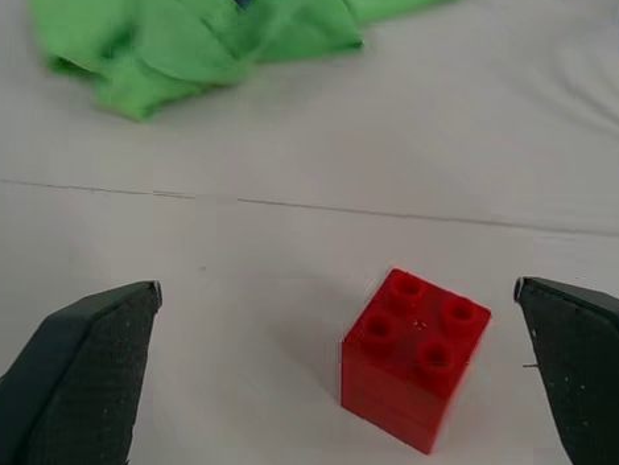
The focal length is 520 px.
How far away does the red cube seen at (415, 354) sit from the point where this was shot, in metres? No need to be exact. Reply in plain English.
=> From the viewpoint of this photo, the red cube seen at (415, 354) is 0.14 m away.
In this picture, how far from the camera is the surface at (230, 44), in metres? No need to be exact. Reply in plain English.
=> By my estimate, the surface at (230, 44) is 0.28 m from the camera.
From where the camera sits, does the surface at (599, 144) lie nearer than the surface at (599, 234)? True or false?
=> False.
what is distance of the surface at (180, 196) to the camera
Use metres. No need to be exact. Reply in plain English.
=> The distance between the lens and the surface at (180, 196) is 0.24 m.
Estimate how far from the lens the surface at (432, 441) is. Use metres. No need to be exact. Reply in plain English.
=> The camera is separated from the surface at (432, 441) by 0.15 m.
